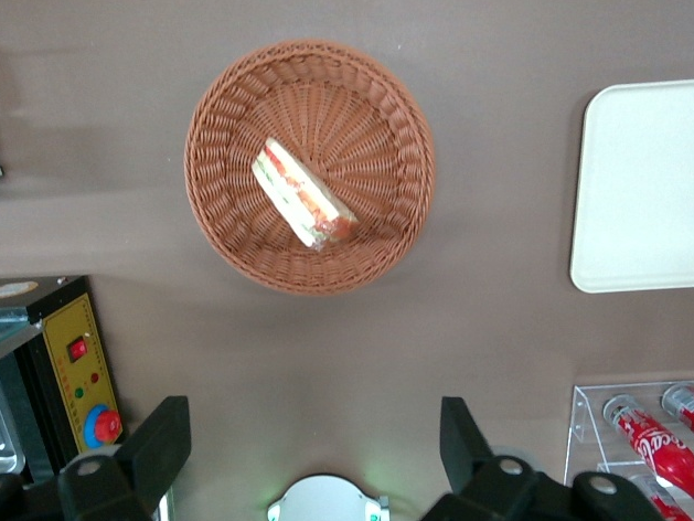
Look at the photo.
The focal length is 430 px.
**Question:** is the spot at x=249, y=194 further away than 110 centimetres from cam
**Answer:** Nope.

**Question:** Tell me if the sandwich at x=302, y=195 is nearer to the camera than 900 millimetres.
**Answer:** Yep.

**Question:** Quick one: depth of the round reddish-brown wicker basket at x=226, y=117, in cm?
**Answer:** Around 50.8 centimetres.

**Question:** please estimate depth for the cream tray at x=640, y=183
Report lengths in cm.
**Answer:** Around 54.7 centimetres.

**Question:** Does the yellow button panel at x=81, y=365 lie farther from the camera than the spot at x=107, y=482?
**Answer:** Yep.

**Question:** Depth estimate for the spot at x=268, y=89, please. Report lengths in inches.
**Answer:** Around 20.1 inches.

